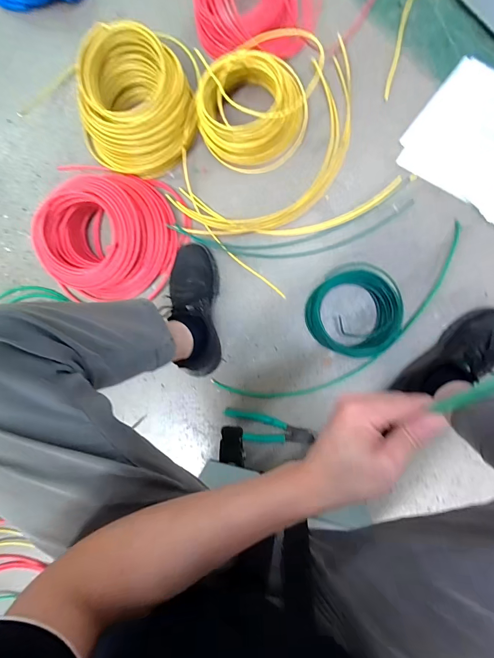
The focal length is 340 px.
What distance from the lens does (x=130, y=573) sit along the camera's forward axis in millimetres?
267

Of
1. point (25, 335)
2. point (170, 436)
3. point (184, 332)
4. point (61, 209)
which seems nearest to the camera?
point (25, 335)

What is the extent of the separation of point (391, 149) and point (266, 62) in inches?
11.87

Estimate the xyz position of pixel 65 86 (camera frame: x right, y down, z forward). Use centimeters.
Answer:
(-41.1, -54.9, 76.9)

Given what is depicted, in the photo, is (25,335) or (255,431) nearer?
(25,335)

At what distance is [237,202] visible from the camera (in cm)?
74.5

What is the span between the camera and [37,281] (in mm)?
778

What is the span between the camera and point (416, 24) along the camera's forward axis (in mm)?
693

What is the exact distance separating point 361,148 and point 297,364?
0.475 meters

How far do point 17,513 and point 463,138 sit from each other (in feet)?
3.067

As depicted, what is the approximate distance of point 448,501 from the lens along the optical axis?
0.690 meters

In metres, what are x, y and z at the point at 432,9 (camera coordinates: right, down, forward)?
(0.377, -0.649, 0.690)

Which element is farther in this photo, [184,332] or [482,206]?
[482,206]

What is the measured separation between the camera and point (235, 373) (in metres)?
0.751

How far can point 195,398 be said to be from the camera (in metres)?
0.757

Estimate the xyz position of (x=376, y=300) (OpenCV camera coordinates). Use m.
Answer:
(0.266, -0.060, 0.700)

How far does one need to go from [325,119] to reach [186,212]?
0.353 metres

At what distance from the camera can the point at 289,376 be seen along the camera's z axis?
73.7 centimetres

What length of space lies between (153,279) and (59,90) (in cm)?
49.9

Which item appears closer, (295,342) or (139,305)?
(139,305)

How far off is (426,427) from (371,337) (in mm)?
474

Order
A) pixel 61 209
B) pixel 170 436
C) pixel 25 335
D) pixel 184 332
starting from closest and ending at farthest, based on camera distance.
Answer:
pixel 25 335
pixel 184 332
pixel 61 209
pixel 170 436

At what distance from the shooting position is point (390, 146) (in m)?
0.709
